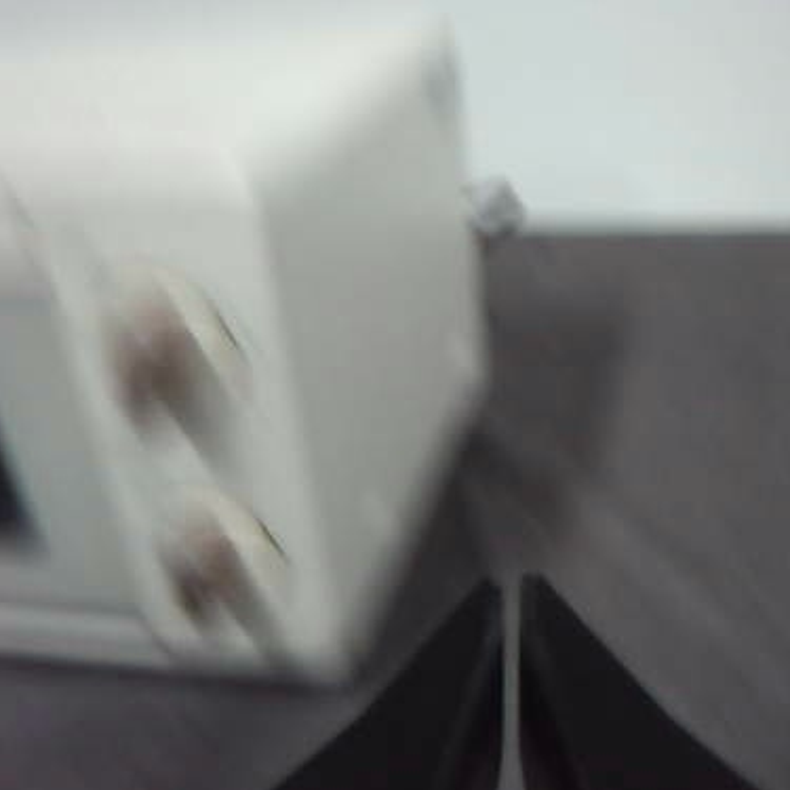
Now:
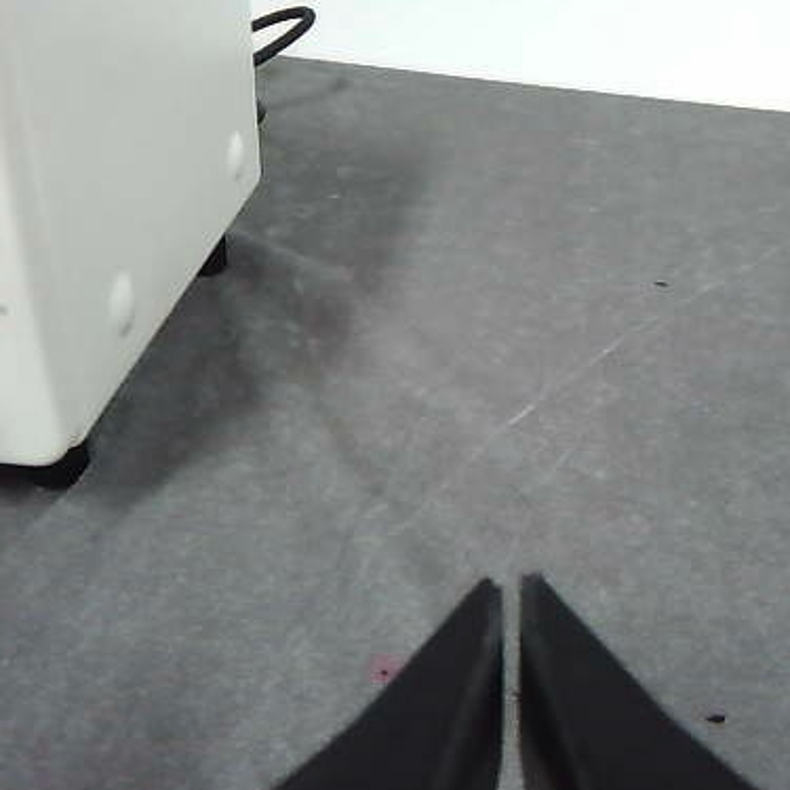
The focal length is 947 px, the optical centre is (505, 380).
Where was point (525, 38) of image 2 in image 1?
[713, 192]
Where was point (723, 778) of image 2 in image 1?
on the gripper
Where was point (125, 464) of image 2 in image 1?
[391, 660]
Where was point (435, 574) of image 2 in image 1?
hidden
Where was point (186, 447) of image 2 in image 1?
hidden
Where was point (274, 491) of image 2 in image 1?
hidden
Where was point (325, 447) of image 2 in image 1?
hidden
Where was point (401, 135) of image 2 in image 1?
[603, 302]
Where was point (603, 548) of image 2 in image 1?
out of view
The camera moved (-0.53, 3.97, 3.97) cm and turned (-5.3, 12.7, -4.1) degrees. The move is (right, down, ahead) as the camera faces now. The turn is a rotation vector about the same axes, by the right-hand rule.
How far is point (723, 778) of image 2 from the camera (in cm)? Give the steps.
Same point in image 1: it moves with the camera, so can't triangulate
Depth ~ 7.6 cm
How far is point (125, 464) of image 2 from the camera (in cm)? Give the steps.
Same point in image 1: (391, 660)
Lens distortion: small
With the camera's turn undone = (391, 660) rotated by (5.3, -12.7, 4.1) degrees = (156, 563)
Disparity in y = 563 - 464 = 99 px
Pixels from centre = 563 - 380 = 183 px
Depth = (focal length * move down - pixels from centre * move ahead) / disparity = (947 * 3.97 - 183 * 3.97) / 99 = (3759.59 - 726.51) / 99 = 3033.08 / 99 = 30.6 cm
